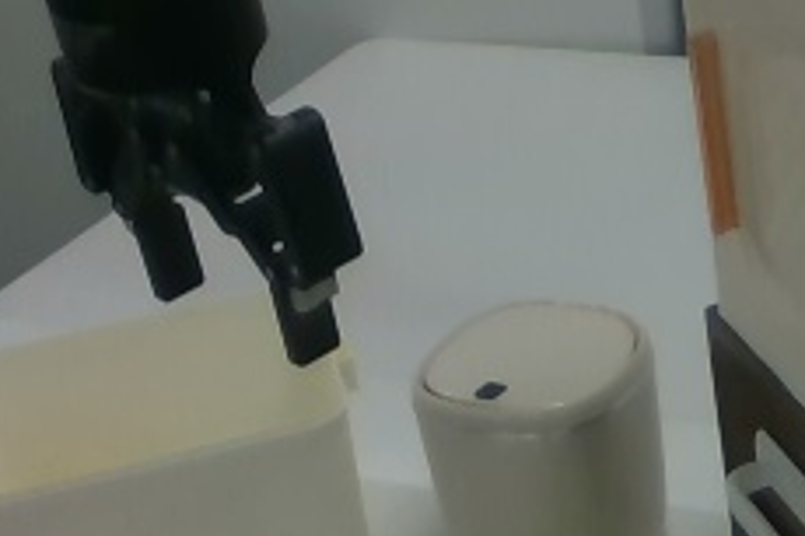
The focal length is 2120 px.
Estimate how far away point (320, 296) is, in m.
0.805
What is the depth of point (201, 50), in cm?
75.4
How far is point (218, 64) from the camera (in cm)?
76.0
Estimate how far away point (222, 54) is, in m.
0.759
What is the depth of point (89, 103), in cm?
83.3
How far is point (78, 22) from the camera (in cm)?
74.8
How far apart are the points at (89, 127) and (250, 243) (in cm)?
10.1
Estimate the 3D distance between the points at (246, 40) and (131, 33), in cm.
4.3
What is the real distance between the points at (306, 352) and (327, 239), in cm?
5.3
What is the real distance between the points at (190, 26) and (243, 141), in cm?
4.6
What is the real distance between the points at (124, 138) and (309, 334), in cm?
10.2
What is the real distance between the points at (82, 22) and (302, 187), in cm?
9.5
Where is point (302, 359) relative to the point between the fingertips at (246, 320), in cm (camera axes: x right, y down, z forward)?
2.8, 1.8, -3.8
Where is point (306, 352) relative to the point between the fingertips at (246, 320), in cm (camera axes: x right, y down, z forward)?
3.0, 1.6, -3.8
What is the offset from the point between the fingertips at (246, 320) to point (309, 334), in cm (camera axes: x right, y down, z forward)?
3.2, 1.0, -4.7
